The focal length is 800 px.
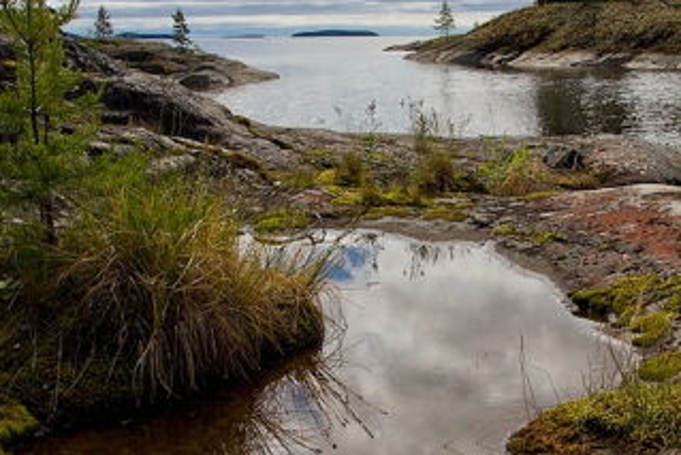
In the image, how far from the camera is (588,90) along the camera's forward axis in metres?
43.6

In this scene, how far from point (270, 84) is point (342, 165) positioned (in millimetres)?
46079

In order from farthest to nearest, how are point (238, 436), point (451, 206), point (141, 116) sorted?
point (141, 116)
point (451, 206)
point (238, 436)

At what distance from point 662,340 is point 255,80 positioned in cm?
5929

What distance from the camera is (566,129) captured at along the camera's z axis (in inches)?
1150

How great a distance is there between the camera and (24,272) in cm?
658

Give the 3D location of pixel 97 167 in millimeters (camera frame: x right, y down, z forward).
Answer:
(-1961, -472, 6845)

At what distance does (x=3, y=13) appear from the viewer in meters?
6.51

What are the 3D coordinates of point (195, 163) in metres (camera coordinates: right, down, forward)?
(-2.18, -0.95, 12.67)

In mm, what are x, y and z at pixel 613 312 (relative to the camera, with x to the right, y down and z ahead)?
(2701, 841, 7686)

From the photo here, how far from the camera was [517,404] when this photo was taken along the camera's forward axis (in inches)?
227

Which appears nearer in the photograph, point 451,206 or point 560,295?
point 560,295

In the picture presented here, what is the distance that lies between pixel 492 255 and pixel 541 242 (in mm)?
690

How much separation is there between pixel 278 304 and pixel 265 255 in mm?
1112

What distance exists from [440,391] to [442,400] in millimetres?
148

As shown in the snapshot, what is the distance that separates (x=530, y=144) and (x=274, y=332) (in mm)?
12697

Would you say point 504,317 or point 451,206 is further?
point 451,206

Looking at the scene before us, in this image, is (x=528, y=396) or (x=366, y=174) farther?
(x=366, y=174)

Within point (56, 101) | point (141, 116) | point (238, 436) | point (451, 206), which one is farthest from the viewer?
point (141, 116)

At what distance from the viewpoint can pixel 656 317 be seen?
23.2ft

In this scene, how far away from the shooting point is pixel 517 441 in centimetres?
517

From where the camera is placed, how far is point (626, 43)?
230 feet

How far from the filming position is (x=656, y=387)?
5332 millimetres
